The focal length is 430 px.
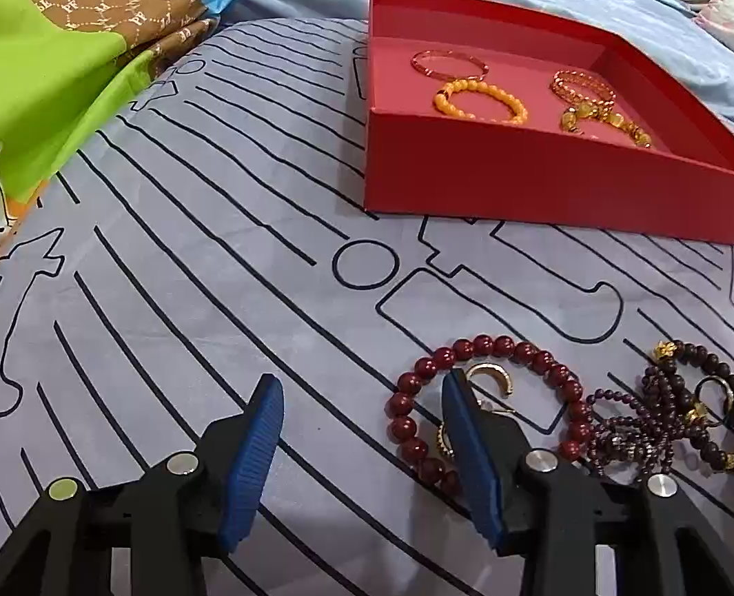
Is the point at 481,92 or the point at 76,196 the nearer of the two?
the point at 76,196

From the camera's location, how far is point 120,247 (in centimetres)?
16.0

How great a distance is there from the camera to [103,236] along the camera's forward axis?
0.162m

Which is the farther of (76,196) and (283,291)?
(76,196)

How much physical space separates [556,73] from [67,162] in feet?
1.200

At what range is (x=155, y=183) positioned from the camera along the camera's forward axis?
0.605ft

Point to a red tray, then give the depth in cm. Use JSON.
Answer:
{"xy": [553, 175], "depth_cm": 15.9}

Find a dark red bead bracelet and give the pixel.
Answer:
(498, 349)

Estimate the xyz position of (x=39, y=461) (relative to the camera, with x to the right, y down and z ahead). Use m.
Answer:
(-0.109, 0.057, 0.103)

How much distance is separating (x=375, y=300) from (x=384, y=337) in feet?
0.051

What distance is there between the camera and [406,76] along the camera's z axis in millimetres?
269

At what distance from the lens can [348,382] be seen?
0.442 ft

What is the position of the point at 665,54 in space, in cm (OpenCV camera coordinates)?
(40.2, -31.5, 39.0)

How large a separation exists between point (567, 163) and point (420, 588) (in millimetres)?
162

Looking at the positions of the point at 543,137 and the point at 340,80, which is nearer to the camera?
the point at 543,137

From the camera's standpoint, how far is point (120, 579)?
0.088 meters

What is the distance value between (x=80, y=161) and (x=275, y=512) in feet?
0.707

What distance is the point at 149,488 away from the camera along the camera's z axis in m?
0.067

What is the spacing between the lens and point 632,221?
0.179 metres
